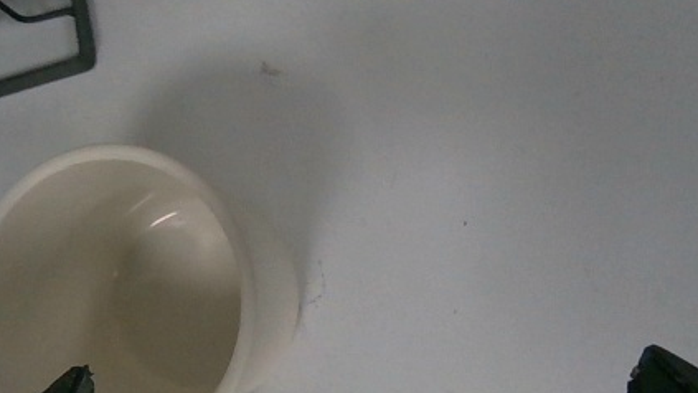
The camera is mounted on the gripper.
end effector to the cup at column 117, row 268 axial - 159 mm
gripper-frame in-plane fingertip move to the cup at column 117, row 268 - left by 79 mm, then down by 89 mm
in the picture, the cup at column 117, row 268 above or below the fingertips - above
